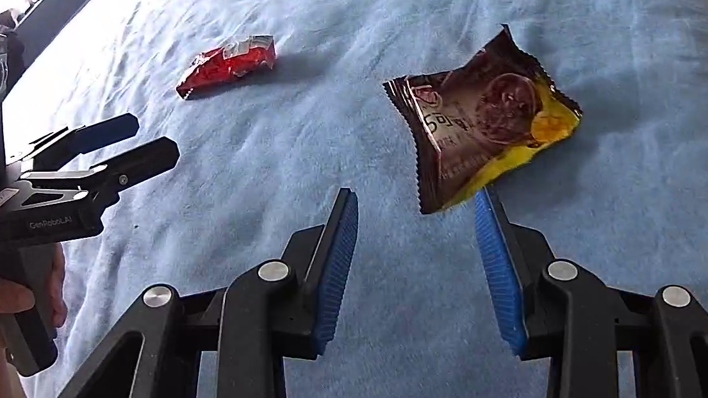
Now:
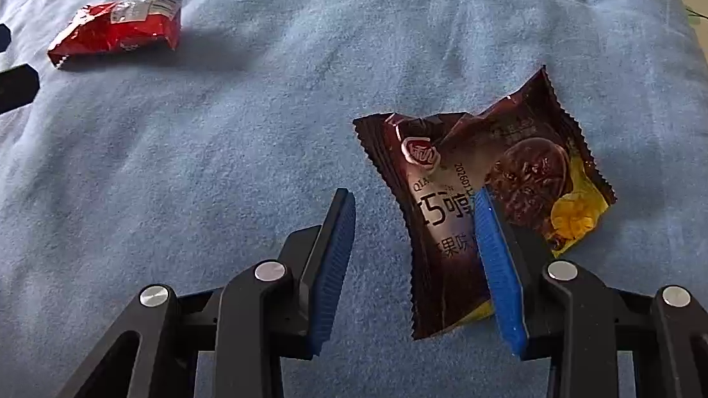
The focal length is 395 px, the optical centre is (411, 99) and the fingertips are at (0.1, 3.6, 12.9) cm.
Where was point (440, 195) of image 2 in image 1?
[441, 121]
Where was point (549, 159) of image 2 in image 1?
[520, 88]
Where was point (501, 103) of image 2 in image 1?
[478, 54]
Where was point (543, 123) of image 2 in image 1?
[511, 64]
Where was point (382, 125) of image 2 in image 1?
[401, 84]
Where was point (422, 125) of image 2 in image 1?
[426, 79]
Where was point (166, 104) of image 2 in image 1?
[270, 105]
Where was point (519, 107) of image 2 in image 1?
[491, 55]
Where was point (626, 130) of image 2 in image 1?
[606, 66]
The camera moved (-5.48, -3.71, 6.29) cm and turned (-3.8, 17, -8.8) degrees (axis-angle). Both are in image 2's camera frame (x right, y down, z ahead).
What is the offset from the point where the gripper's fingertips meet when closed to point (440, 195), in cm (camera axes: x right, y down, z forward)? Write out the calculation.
Match in image 1: (441, 121)
Lens distortion: small
Without the rotation = (441, 121) rotated by (3.8, -17, 8.8) degrees = (321, 90)
Disparity in x = 321 - 440 = -119 px
Pixels from centre = 321 - 411 = -90 px
Depth = (focal length * move right - pixels from centre * move ahead) / disparity = (395 * (-5.48) - (-90) * 6.29) / (-119) = (-2164.6 - (-566.1)) / (-119) = -1598.5 / (-119) = 13.4 cm
Right of the camera = (x - centre x) * depth / focal length = (440 - 411) * 13.4 / 395 = 1.0 cm
Down from the camera = (y - centre y) * depth / focal length = (195 - 99) * 13.4 / 395 = 3.3 cm
Offset = (right, down, depth) - fingertips = (1.0, 3.3, 13.4) - (0.1, 3.6, 12.9) = (0.9, -0.3, 0.5) cm
Between the fingers? maybe
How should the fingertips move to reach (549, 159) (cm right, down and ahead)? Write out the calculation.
Match in image 1: (520, 88)
Lens distortion: small
Without the rotation = (520, 88) rotated by (3.8, -17, 8.8) degrees = (403, 70)
Disparity in x = 403 - 549 = -146 px
Pixels from centre = 403 - 411 = -8 px
Depth = (focal length * move right - pixels from centre * move ahead) / disparity = (395 * (-5.48) - (-8) * 6.29) / (-146) = (-2164.6 - (-50.32)) / (-146) = -2114.28 / (-146) = 14.5 cm
Right of the camera ~ 5.4 cm
Down from the camera ~ 2.3 cm
Offset = (right, down, depth) - fingertips = (5.4, 2.3, 14.5) - (0.1, 3.6, 12.9) = (5.3, -1.3, 1.6) cm
Between the fingers? no
